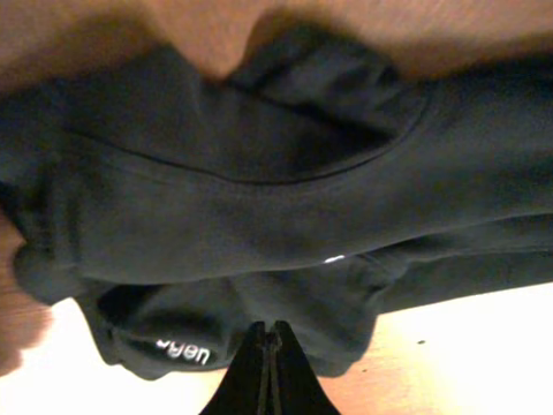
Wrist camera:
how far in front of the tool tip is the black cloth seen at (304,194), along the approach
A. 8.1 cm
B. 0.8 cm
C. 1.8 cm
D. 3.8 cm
A
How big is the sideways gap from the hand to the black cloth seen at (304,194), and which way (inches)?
right 0.6 in
